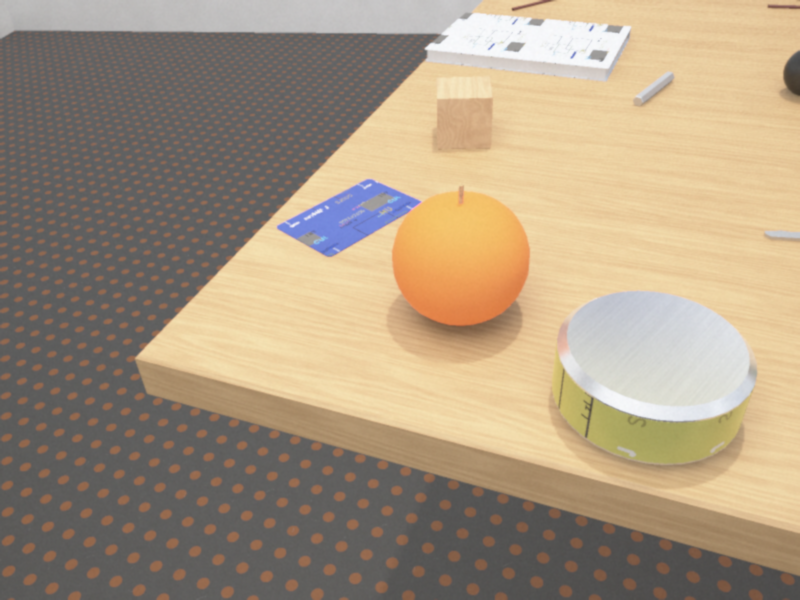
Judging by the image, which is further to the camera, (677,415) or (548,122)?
(548,122)

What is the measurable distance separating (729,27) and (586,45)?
176 millimetres

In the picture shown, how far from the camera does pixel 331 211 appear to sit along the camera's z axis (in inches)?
19.36

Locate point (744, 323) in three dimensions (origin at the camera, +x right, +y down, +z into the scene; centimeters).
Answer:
(18.1, 1.2, 38.6)

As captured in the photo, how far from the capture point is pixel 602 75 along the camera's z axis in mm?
651

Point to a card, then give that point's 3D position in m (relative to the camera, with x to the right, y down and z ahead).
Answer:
(348, 217), at (-0.034, -0.054, 0.485)

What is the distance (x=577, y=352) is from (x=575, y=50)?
449mm

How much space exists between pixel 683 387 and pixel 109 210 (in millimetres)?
2371

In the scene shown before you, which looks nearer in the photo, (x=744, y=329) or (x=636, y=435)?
(x=636, y=435)

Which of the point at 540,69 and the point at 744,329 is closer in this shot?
the point at 744,329

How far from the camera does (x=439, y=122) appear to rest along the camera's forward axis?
54.6cm

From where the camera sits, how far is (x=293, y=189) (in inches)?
96.67

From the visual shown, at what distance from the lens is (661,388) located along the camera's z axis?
0.302 meters

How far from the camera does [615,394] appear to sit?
0.988 ft

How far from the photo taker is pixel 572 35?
715mm

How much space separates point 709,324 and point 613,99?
34.2cm

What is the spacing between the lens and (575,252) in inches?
17.46

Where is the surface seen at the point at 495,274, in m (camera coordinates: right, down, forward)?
(0.046, -0.012, 0.354)
